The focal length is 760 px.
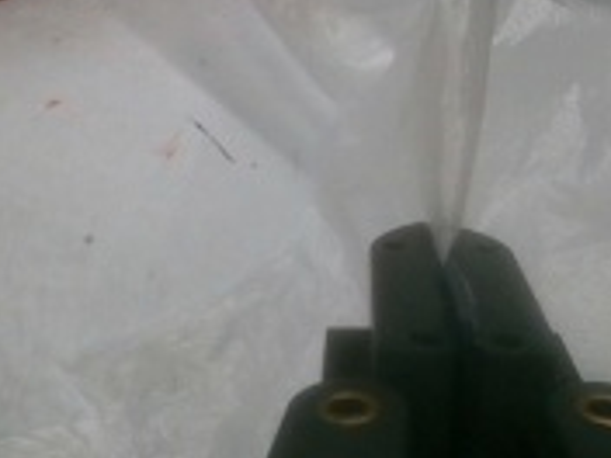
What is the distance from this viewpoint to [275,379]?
16.5cm

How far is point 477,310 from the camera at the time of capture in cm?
8.6

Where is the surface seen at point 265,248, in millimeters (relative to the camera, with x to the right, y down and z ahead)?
(-10, 5, 192)

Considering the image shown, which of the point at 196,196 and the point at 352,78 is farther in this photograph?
the point at 352,78

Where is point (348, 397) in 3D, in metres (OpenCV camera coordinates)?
(0.004, 0.017, 0.073)

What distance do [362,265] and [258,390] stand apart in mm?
42

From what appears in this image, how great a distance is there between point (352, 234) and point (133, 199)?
60 mm

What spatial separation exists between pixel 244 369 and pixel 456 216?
7.0 cm

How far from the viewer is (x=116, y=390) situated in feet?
0.55

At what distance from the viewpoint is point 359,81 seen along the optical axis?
234 millimetres

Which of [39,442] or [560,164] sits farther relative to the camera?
[560,164]

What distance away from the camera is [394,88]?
8.99 inches

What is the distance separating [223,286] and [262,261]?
0.01 meters

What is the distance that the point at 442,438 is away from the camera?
3.15 inches

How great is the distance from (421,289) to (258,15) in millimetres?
191

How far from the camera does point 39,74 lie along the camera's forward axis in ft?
0.81

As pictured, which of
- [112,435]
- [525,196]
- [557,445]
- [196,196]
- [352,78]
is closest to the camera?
[557,445]

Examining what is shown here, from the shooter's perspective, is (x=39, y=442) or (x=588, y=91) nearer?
(x=39, y=442)

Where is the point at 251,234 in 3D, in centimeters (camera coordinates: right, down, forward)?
(-1.3, 0.2, 19.5)

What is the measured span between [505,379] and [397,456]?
0.059ft

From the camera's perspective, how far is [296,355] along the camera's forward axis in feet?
0.56

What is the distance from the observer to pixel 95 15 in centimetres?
26.7

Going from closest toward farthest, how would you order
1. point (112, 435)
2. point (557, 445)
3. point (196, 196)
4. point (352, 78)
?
1. point (557, 445)
2. point (112, 435)
3. point (196, 196)
4. point (352, 78)
